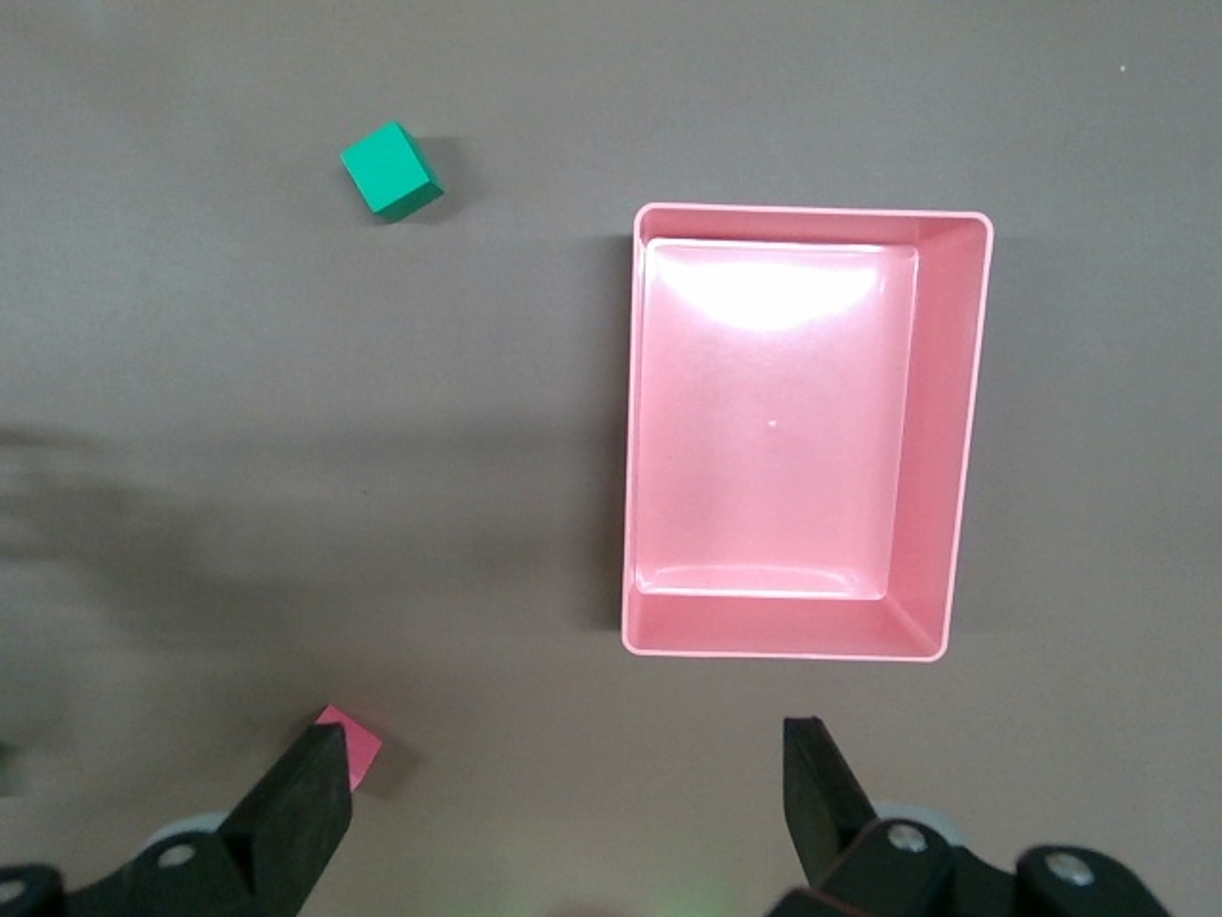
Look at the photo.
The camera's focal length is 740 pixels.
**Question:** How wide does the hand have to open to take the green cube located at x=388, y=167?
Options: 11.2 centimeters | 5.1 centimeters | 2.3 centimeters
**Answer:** 5.1 centimeters

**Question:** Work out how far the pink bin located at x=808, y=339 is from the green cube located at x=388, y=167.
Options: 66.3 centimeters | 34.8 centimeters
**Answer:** 34.8 centimeters

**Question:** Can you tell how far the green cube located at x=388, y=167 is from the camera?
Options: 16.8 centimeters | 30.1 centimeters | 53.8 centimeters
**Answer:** 53.8 centimeters

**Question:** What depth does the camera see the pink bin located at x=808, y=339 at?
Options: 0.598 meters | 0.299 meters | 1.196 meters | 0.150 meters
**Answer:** 0.598 meters

